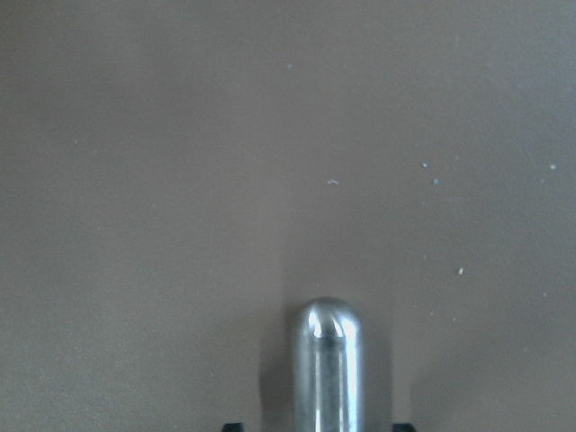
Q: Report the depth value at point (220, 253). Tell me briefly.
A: 15.3 cm, roughly.
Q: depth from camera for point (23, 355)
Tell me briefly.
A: 16.3 cm.
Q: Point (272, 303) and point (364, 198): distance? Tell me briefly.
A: 5.1 cm or so.
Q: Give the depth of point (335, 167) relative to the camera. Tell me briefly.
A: I'd estimate 14.6 cm.
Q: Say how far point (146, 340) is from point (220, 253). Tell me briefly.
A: roughly 4.5 cm
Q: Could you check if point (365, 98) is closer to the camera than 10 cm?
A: no
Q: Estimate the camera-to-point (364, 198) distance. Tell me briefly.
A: Close to 14.7 cm.
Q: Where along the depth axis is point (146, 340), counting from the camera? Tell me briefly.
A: That's 15.9 cm.
